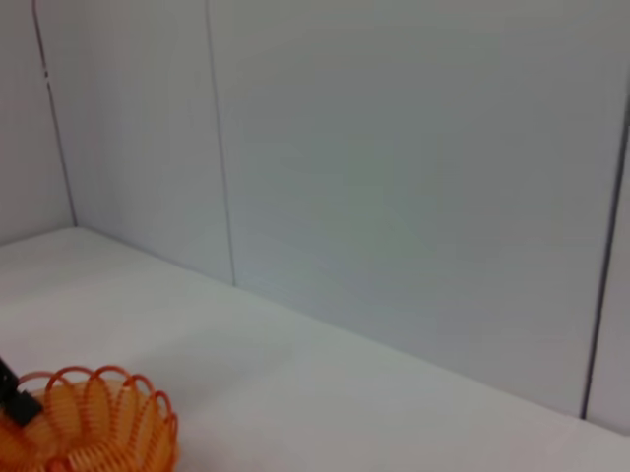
Operator: For the spot at [257, 152] and the spot at [580, 315], whose distance to the camera is larger? Reply in plain English.
Robot: The spot at [257, 152], by depth.
Operator: For the spot at [499, 155] and the spot at [337, 282], whose distance to the camera is larger? Reply in plain English.
Robot: The spot at [337, 282], by depth.
Operator: Checking: how far is the spot at [455, 437] from my camera right now? Reply in plain English.
Robot: Approximately 17.0 in.
Operator: Looking at this photo, what's the depth of the spot at [552, 354]? Reply in plain English.
Robot: 17.9 in from the camera.
